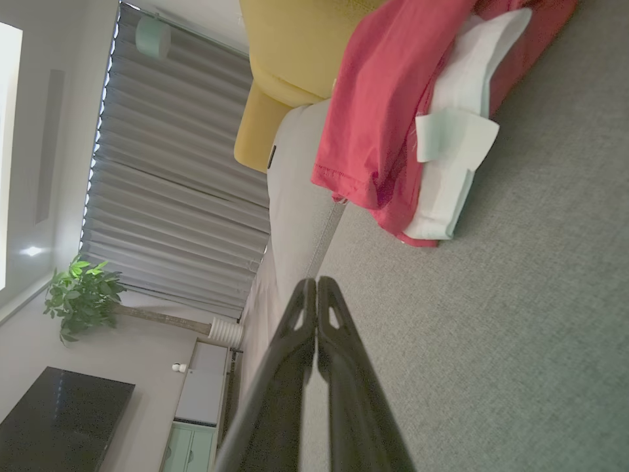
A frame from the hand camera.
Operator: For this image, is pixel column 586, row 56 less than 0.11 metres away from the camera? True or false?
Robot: False
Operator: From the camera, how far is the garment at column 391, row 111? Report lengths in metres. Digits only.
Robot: 0.20
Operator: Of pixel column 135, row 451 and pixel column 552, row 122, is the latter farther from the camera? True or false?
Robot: False
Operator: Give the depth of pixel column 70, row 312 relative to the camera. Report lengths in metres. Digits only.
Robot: 2.98
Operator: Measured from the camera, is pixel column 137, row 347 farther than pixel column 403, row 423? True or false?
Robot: True
